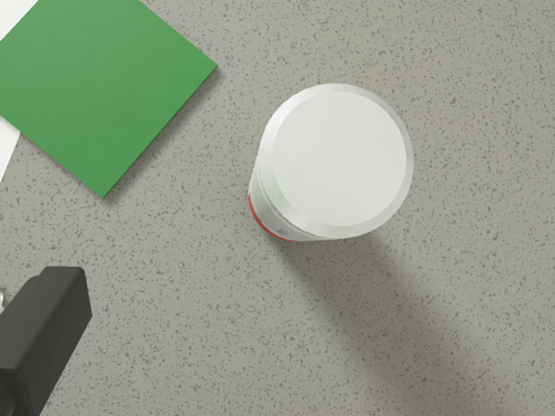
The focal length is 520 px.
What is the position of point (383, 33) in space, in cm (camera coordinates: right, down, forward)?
(6.5, -10.6, 31.7)

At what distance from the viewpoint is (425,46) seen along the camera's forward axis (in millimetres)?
319

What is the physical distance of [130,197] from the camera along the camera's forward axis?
29.7 cm

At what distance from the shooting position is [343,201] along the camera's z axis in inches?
6.73

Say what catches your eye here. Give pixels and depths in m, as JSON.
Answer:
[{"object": "can", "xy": [331, 166], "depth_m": 0.172}, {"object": "tile", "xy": [96, 82], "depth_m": 0.296}]

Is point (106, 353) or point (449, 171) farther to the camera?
point (449, 171)

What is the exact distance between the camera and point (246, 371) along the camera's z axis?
0.296 metres

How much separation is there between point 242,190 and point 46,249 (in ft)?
0.375

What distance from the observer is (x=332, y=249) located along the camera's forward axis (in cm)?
30.5

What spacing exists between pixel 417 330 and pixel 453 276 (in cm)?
3.8

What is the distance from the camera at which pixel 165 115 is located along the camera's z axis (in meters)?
0.297

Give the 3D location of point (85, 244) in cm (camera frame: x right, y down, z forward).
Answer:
(-10.8, 2.1, 29.3)

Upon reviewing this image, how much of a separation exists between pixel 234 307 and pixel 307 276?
0.045 m

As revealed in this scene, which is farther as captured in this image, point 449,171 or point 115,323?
point 449,171

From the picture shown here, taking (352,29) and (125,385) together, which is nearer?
(125,385)

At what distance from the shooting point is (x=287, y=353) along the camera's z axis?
29.8cm

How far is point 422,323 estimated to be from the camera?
1.005 ft

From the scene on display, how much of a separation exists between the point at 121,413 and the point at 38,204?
0.411 feet
